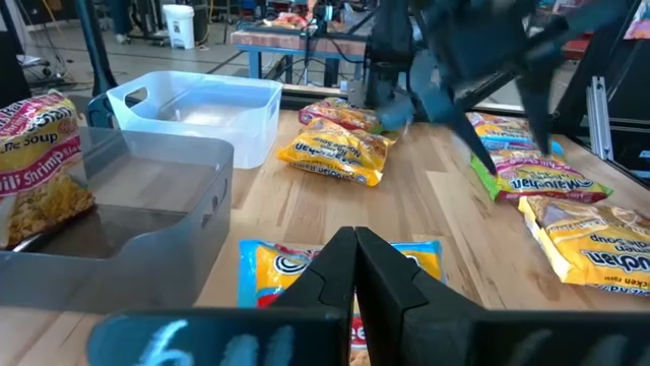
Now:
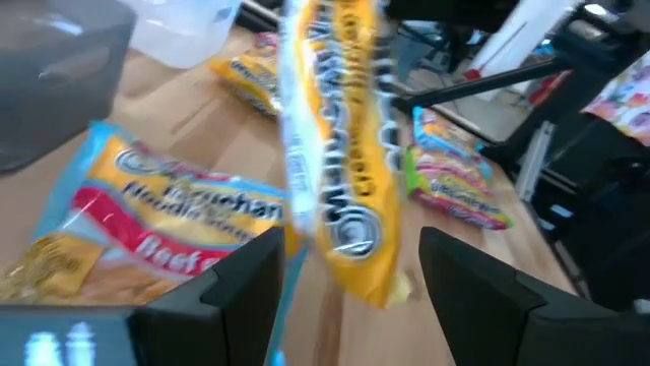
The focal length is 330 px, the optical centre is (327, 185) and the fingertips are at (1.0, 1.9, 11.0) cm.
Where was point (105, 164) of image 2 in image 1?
[268, 273]
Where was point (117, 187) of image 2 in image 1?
[287, 287]
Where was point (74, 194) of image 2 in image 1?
[258, 304]
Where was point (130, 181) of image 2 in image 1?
[294, 280]
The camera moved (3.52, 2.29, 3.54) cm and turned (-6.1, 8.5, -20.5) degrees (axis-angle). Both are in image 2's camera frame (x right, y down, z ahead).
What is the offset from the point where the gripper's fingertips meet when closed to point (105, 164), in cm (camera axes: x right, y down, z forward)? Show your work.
Same point in image 1: (268, 273)
Lens distortion: small
With the camera's turn undone = (268, 273) rotated by (6.1, -8.5, 20.5) degrees = (196, 205)
Shift in x = 196 − 105 = 91 px
Pixels from centre = 196 − 327 = -131 px
Depth = (focal length × move right − pixels from centre × move ahead) / shift = (330 × 3.52 − (-131) × 3.54) / 91 = (1161.6 − (-463.74)) / 91 = 1625.34 / 91 = 17.9 cm
Right of the camera = (x − centre x) × depth / focal length = (105 − 327) × 17.9 / 330 = -12.0 cm
Down from the camera = (y − centre y) × depth / focal length = (164 − 185) × 17.9 / 330 = -1.1 cm
From the fingertips = (right, down, depth) − fingertips = (-12.0, -1.1, 17.9) − (1.0, 1.9, 11.0) = (-13.0, -3.0, 6.9) cm
Between the fingers? no
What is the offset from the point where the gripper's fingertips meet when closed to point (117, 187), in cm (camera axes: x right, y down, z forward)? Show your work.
Same point in image 1: (287, 287)
Lens distortion: small
With the camera's turn undone = (287, 287) rotated by (6.1, -8.5, 20.5) degrees = (211, 224)
Shift in x = 211 − 117 = 94 px
Pixels from centre = 211 − 327 = -116 px
Depth = (focal length × move right − pixels from centre × move ahead) / shift = (330 × 3.52 − (-116) × 3.54) / 94 = (1161.6 − (-410.64)) / 94 = 1572.24 / 94 = 16.7 cm
Right of the camera = (x − centre x) × depth / focal length = (117 − 327) × 16.7 / 330 = -10.6 cm
Down from the camera = (y − centre y) × depth / focal length = (187 − 185) × 16.7 / 330 = 0.1 cm
From the fingertips = (right, down, depth) − fingertips = (-10.6, 0.1, 16.7) − (1.0, 1.9, 11.0) = (-11.6, -1.8, 5.7) cm
Between the fingers? no
